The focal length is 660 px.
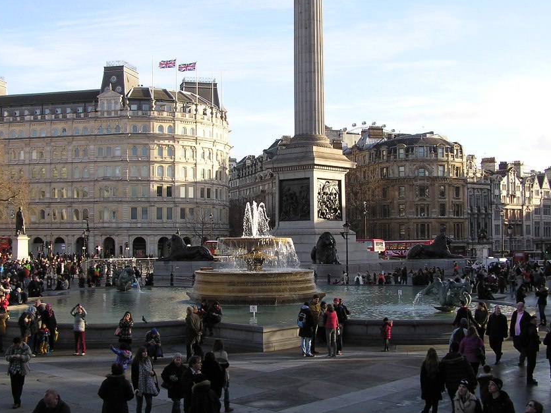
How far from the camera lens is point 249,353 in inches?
645

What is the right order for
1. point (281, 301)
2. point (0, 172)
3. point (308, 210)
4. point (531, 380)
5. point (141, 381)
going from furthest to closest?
1. point (0, 172)
2. point (308, 210)
3. point (281, 301)
4. point (531, 380)
5. point (141, 381)

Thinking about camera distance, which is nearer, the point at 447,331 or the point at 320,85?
the point at 447,331

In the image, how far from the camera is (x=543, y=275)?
117 ft

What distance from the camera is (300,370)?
14.3 m

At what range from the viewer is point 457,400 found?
8.59 meters

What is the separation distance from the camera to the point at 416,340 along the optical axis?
17551 millimetres

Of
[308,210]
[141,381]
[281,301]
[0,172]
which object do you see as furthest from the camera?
[0,172]

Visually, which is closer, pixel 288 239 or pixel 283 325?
pixel 283 325

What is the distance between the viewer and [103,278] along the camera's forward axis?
149ft

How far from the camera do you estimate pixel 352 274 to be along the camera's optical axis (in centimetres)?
3927

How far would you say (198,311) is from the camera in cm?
1735

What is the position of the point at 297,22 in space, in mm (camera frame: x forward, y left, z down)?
(44555, -1496, -12435)

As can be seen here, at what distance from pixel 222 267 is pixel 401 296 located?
1631 cm

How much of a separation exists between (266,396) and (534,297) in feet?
79.7

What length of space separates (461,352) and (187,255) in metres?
32.3

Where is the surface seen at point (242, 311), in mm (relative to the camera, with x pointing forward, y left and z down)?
(23174, 1136, 3679)

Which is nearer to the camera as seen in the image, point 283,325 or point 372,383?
point 372,383

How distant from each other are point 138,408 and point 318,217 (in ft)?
105

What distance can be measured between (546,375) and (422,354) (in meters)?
3.22

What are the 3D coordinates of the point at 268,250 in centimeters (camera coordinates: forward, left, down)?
(2832, 29, 189)

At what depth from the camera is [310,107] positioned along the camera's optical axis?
4434cm

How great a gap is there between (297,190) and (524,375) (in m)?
29.4
